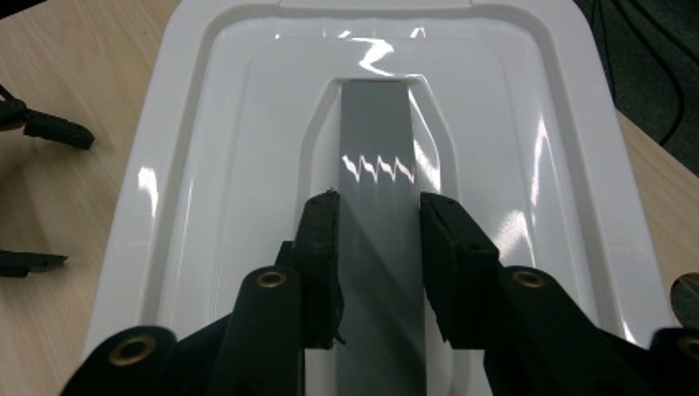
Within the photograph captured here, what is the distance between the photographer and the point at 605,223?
12.8 cm

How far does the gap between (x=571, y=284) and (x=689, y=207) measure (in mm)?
242

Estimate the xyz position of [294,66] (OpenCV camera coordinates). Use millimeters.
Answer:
(-27, -64, 176)

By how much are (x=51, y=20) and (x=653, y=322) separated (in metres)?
0.482

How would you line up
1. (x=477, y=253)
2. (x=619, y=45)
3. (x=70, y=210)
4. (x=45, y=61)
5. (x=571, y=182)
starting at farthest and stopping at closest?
(x=619, y=45)
(x=45, y=61)
(x=70, y=210)
(x=571, y=182)
(x=477, y=253)

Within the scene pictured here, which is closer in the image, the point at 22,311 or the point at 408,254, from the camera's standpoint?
the point at 408,254

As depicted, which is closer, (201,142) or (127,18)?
(201,142)

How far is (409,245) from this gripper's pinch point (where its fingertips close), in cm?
1.5

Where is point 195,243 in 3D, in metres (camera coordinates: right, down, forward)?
(-0.061, 0.018, 0.143)

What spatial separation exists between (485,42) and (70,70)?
346 mm

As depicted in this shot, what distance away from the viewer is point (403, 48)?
18.0cm

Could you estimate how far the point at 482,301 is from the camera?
0.077 metres

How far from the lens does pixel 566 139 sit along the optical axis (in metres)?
0.160

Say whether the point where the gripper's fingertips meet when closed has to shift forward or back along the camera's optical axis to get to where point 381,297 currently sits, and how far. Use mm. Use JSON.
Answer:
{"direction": "back", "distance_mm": 18}

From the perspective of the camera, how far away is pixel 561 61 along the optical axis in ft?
0.550

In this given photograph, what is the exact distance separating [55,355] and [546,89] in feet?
1.088

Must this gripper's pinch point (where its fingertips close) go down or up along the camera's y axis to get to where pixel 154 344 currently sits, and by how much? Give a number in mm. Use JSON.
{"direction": "down", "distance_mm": 17}

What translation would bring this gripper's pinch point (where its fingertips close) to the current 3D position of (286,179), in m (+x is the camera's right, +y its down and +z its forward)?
(-0.037, -0.015, 0.047)

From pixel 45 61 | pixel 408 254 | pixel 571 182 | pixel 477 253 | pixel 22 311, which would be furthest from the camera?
pixel 45 61

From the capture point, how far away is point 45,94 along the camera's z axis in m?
0.305

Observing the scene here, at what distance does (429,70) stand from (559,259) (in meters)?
0.104

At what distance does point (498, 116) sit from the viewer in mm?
170

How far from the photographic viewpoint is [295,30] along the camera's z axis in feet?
0.597

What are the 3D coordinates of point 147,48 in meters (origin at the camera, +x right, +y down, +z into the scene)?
(-0.185, -0.137, 0.327)

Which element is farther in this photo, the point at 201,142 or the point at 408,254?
the point at 201,142

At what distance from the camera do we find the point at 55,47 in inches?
12.78

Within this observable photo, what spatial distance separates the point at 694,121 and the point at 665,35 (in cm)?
33.0
